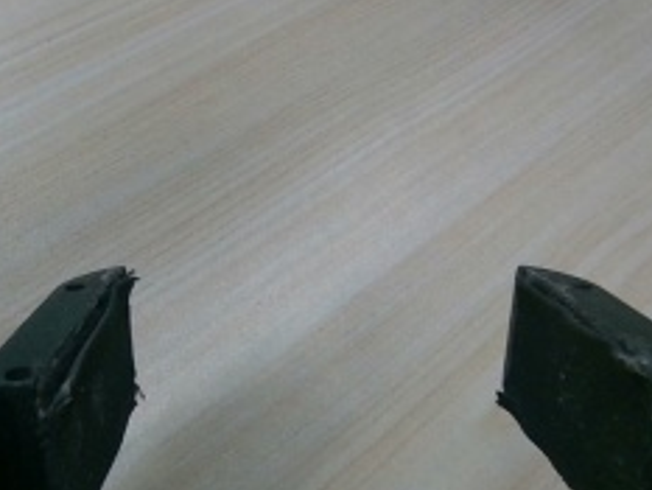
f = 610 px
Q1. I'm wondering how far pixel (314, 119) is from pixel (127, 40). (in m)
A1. 0.060 m.

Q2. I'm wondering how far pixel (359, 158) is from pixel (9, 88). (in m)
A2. 0.097 m.

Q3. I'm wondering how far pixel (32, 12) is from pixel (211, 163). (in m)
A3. 0.075 m.

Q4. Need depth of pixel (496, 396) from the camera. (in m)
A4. 0.142 m.

